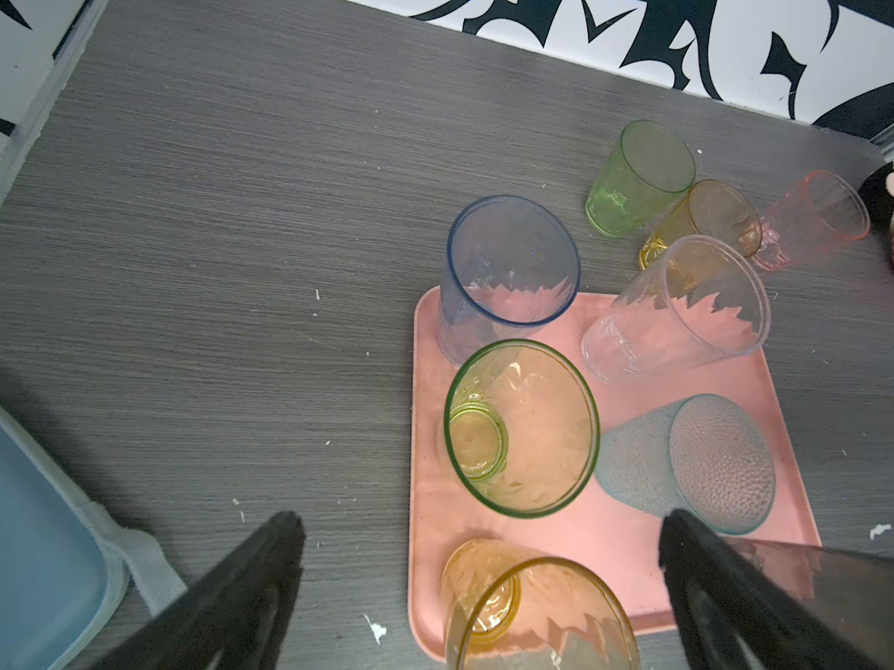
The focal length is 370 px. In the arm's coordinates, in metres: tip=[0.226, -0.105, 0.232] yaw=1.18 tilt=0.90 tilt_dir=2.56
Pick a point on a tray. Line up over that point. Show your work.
Tray: at (600, 534)
Spot straight below the gripper: (409, 510)
Gap right in the image: about 0.162 m
Gap up in the image: about -0.020 m
Image right, in the arm's axes = (cos(yaw), sin(yaw)) = (cos(1.18), sin(1.18)) = (0.381, 0.925)
Image up, in the arm's axes = (-sin(yaw), cos(yaw)) = (-0.925, 0.381)
Move = gap right * image right + gap up * image up = 0.162 * (0.381, 0.925) + (-0.020) * (-0.925, 0.381) = (0.080, 0.142) m
Target = tip + move = (0.226, -0.105) + (0.080, 0.142) = (0.306, 0.037) m
Length of the move = sqrt(0.080^2 + 0.142^2) = 0.163 m
Lined up before moving (within 0.02 m)? 0.163 >= 0.02, so no
